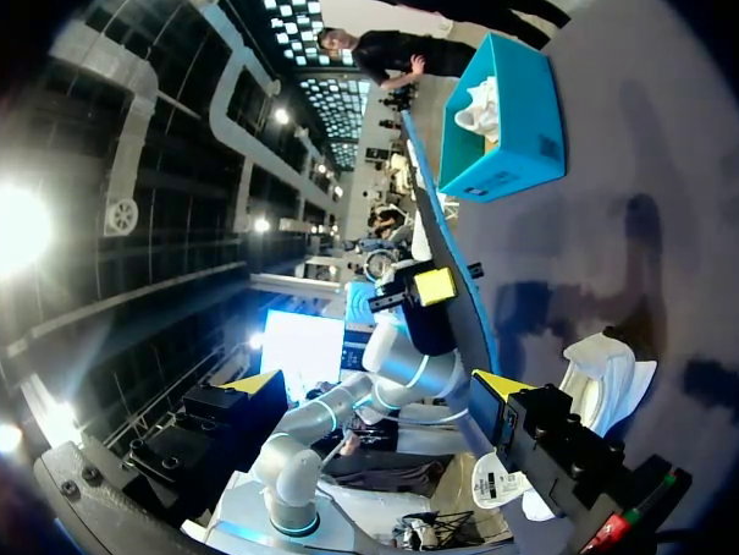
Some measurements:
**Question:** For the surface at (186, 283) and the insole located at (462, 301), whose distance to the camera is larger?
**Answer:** The surface at (186, 283).

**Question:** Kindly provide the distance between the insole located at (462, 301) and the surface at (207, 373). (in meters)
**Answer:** Close to 6.289 meters.

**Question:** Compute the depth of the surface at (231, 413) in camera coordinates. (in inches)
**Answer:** The surface at (231, 413) sits about 2.5 inches away.

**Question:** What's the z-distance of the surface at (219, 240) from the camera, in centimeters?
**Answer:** 498.4 centimeters or so.

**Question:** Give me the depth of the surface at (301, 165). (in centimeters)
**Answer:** Looks like 718.9 centimeters.

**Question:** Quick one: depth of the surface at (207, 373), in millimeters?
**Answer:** 4714 millimeters or so.

